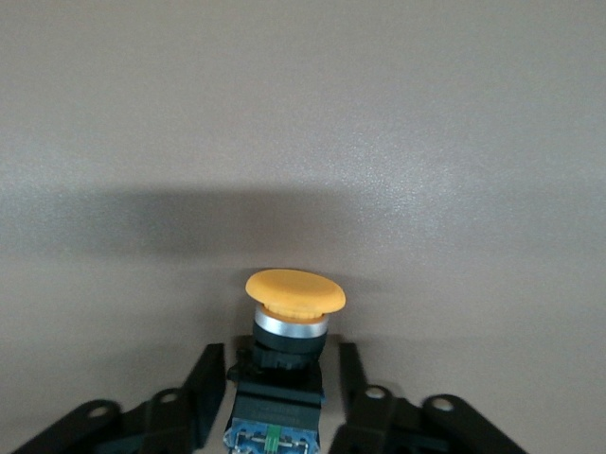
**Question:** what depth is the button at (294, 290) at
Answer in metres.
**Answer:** 0.142 m

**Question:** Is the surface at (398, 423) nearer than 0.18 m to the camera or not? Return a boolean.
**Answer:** True

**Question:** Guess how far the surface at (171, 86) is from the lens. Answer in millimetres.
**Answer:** 153 mm

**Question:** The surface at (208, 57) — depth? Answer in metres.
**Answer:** 0.153 m

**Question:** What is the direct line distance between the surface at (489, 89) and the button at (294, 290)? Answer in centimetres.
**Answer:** 11.9 cm

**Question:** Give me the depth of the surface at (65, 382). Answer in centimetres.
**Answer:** 16.0 cm

